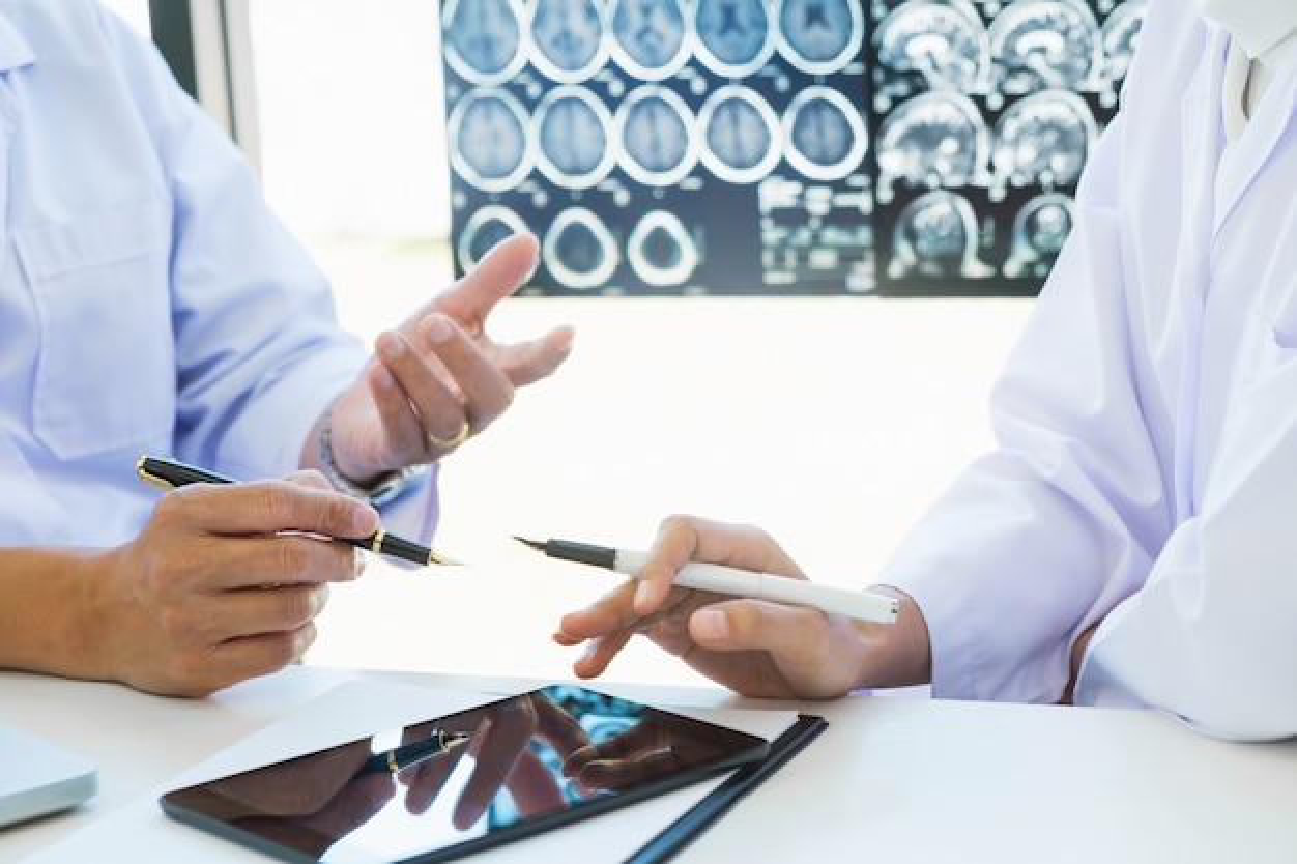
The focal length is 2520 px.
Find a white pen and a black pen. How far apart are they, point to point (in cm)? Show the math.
White pen: at (734, 583), depth ≈ 90.3 cm
Black pen: at (371, 543), depth ≈ 91.5 cm
Offset in the image plane ≈ 13.2 cm
Depth offset = 91.5 - 90.3 = 1.2 cm
Distance = sqrt(offset in the image plane^2 + depth offset^2) = sqrt(13.2^2 + 1.2^2) = 13.3 cm
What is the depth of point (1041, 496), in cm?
105.9
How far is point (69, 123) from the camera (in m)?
1.25
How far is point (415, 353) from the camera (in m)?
1.10
